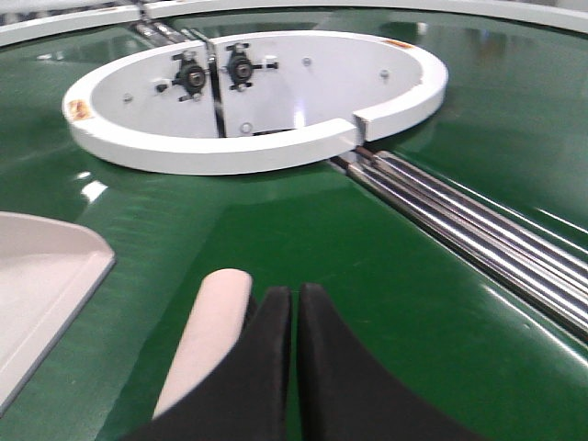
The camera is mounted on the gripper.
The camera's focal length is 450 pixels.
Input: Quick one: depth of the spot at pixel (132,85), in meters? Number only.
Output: 0.890
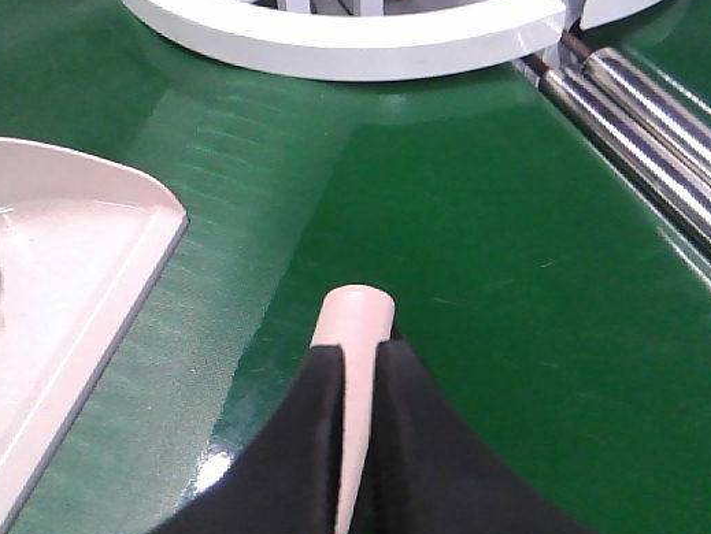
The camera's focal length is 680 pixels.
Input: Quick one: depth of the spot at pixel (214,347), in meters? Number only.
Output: 0.396
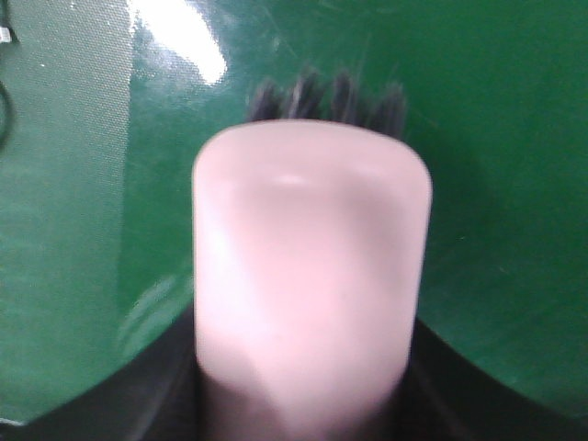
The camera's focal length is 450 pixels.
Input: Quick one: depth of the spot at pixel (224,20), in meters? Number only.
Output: 0.193
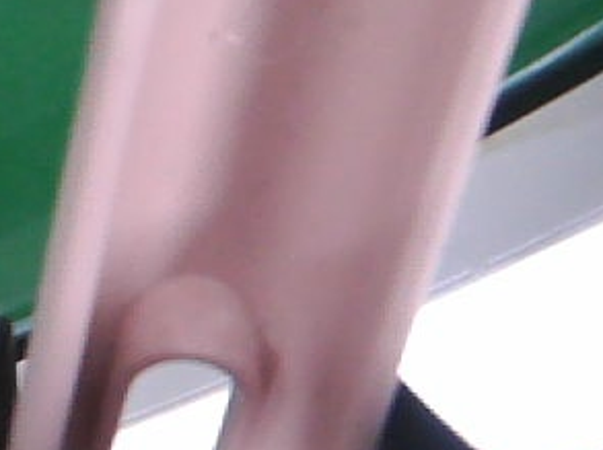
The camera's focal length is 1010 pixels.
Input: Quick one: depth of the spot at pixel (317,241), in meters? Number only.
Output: 0.101
